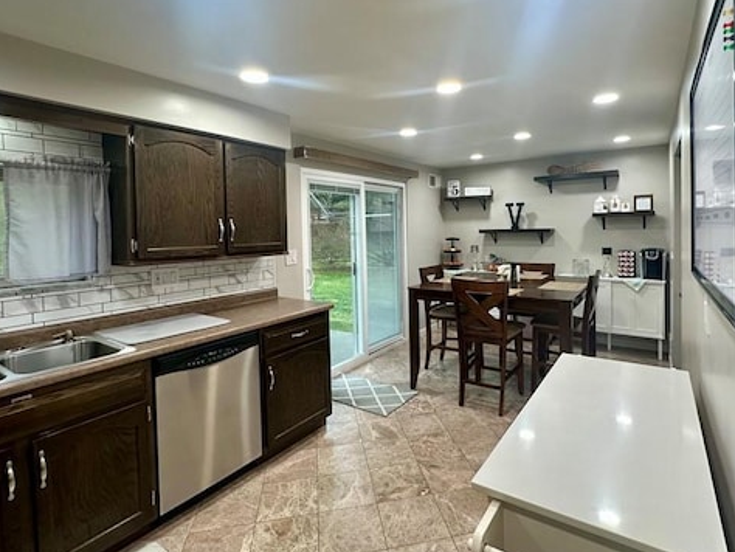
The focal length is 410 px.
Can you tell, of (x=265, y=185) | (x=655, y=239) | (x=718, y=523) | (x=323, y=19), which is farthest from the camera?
(x=655, y=239)

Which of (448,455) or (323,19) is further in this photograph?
(448,455)

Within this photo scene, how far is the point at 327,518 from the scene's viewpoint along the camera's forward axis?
2179 mm

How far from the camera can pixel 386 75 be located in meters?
2.22

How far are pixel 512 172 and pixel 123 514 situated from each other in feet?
16.4

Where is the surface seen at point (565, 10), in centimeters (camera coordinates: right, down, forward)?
(81, -108, 151)

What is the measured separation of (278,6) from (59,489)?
2.13 m

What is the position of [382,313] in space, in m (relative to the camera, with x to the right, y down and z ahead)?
(0.20, 0.43, 5.00)

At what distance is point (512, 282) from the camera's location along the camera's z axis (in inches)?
153

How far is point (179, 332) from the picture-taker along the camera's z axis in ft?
7.59

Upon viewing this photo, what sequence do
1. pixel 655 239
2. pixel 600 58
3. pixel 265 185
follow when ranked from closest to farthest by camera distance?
1. pixel 600 58
2. pixel 265 185
3. pixel 655 239

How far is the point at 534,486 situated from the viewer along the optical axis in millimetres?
1045

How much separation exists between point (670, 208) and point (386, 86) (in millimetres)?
3234

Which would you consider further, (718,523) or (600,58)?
(600,58)

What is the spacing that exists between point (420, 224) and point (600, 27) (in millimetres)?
3763

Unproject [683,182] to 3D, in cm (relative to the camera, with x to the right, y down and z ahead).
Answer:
(176, -53, 211)

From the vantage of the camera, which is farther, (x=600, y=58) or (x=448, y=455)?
(x=448, y=455)

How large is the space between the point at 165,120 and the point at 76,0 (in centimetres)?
84

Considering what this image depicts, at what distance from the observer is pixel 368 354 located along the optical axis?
4.59 m

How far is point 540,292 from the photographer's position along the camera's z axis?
3369 mm

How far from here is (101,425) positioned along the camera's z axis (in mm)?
1909

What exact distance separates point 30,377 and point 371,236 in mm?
3321

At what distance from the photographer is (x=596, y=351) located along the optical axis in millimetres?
4377
